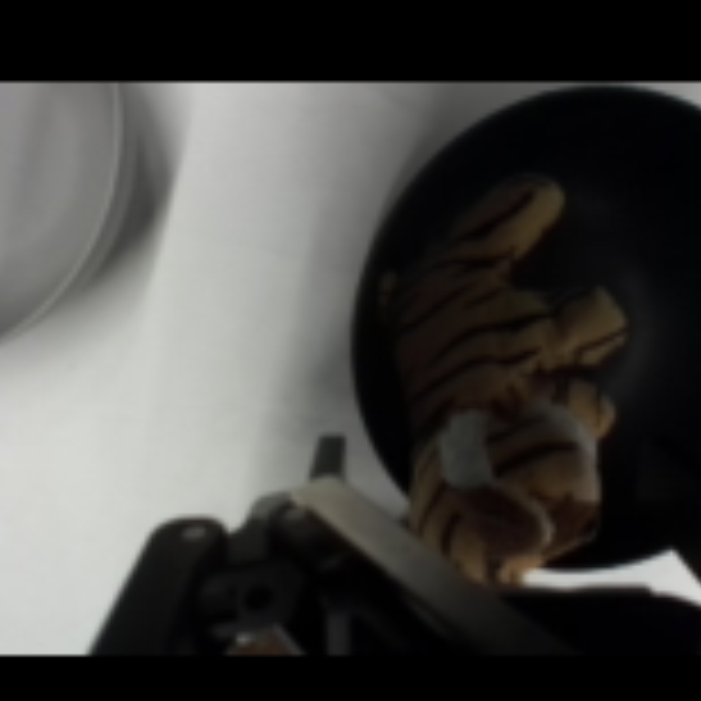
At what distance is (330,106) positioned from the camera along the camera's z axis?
245mm

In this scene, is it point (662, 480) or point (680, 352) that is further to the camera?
point (680, 352)

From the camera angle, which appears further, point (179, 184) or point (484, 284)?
point (179, 184)

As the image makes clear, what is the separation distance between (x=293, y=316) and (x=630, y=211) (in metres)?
0.157

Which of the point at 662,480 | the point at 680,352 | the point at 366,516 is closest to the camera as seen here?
the point at 366,516

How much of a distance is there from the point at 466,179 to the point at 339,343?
3.54 inches

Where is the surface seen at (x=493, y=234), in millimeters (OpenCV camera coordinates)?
(57, -46, 216)

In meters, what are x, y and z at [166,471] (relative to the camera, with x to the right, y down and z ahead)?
(-0.085, 0.056, 0.259)

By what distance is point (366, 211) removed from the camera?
24.9 centimetres

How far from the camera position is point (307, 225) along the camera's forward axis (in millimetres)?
249

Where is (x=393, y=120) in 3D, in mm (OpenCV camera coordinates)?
(19, -101, 245)

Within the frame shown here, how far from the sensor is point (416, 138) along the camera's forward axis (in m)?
0.246

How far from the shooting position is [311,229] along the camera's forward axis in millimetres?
249

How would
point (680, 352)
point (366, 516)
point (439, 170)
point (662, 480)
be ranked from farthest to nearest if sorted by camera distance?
point (680, 352), point (439, 170), point (662, 480), point (366, 516)

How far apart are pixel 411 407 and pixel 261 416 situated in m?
0.085

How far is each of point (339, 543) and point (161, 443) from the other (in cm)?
18.1

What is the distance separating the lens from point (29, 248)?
0.249 meters

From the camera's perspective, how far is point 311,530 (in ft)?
0.335

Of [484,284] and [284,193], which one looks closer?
[484,284]

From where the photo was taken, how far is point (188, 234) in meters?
0.249

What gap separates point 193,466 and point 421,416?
121 millimetres

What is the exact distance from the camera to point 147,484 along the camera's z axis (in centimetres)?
26.0

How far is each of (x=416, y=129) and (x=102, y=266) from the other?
0.493ft
